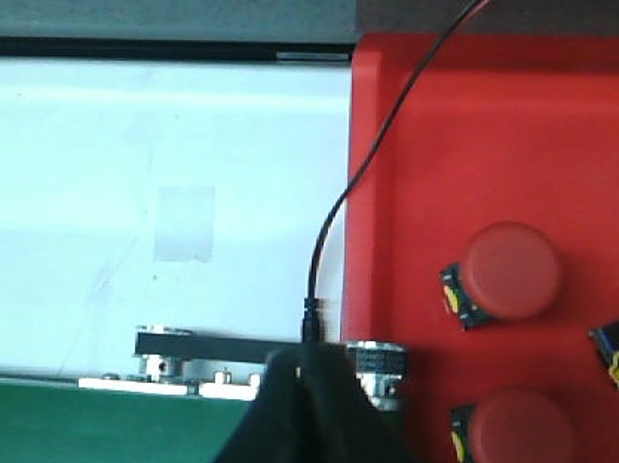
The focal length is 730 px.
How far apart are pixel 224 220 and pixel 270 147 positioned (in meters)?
0.045

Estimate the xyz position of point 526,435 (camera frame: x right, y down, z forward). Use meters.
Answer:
(0.077, 0.072, 0.264)

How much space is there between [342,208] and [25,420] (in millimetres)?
171

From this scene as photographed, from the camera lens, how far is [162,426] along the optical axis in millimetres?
282

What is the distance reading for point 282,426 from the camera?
0.088m

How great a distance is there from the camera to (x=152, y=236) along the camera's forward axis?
37.2 cm

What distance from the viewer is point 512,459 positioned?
26.2cm

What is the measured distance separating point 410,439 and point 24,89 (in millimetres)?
271

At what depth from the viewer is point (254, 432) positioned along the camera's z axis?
8.8 centimetres

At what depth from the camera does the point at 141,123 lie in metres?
0.387

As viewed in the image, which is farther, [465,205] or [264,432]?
[465,205]

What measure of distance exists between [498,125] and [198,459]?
215 mm

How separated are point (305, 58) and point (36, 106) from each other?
0.484 ft

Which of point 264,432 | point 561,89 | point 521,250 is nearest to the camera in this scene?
point 264,432

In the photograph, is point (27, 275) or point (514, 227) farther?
point (27, 275)

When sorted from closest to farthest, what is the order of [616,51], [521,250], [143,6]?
[521,250]
[143,6]
[616,51]

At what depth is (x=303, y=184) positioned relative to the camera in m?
0.373

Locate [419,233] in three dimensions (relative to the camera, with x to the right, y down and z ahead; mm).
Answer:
(54, 1, 358)

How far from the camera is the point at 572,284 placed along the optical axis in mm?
347

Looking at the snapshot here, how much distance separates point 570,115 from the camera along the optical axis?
1.202 ft

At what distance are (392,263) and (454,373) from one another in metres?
0.058

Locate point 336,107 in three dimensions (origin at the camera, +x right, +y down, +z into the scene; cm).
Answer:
(1.4, -6.5, 38.0)

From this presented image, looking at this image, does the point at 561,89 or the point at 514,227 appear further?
the point at 561,89
